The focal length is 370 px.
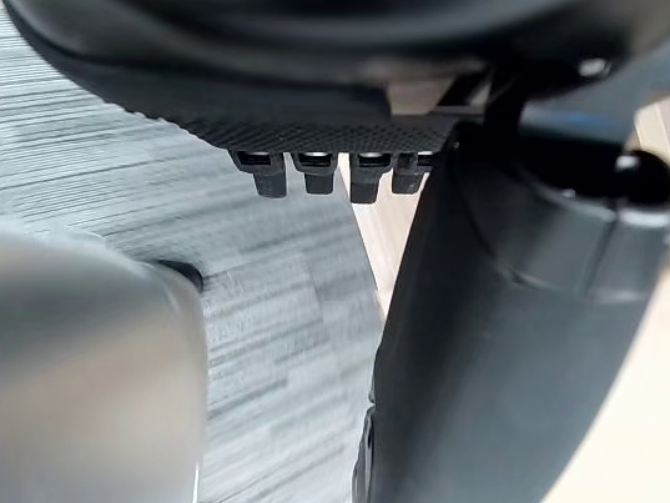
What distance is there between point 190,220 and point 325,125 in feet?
1.77

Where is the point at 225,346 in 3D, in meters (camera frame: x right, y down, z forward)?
(-0.165, 0.143, 0.564)

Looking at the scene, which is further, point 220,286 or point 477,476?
point 220,286

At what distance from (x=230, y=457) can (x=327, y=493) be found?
0.582 ft

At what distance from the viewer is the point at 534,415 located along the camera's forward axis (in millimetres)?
53

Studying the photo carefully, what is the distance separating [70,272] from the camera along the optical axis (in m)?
0.15

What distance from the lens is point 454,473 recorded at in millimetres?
61

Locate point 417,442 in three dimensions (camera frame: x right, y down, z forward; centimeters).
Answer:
(1.4, 3.2, 6.1)

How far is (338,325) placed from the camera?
64.3 centimetres

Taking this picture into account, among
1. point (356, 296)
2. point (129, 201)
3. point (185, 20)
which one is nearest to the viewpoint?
point (185, 20)

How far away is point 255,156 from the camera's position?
4.36 inches

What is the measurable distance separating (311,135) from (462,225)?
0.04 meters

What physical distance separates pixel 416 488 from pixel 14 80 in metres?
0.66

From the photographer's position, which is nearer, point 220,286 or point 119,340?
point 119,340

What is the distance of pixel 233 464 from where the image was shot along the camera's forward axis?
554 mm

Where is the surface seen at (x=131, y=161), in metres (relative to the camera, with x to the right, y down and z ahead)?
(-0.288, -0.127, 0.539)

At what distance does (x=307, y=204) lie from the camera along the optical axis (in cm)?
64.0

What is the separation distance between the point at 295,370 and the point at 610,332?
23.38 inches

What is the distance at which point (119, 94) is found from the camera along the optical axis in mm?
56

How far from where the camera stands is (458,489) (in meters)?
0.06

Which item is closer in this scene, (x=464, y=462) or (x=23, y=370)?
(x=464, y=462)

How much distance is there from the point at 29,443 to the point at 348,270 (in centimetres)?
54.7

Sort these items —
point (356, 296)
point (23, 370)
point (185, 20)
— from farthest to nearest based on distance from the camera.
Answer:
point (356, 296), point (23, 370), point (185, 20)
